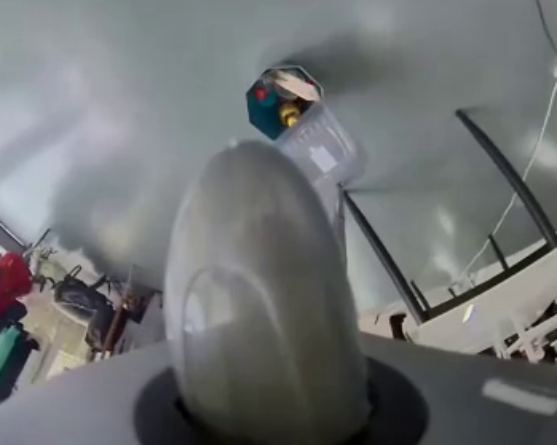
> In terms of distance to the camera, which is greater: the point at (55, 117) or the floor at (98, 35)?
point at (55, 117)
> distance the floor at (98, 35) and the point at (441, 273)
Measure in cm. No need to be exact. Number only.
257
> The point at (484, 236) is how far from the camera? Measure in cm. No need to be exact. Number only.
149
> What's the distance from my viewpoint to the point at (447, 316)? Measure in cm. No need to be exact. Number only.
63
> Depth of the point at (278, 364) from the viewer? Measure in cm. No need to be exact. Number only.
6
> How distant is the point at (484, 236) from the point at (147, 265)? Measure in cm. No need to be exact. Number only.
246
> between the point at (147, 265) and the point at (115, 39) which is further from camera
point at (147, 265)
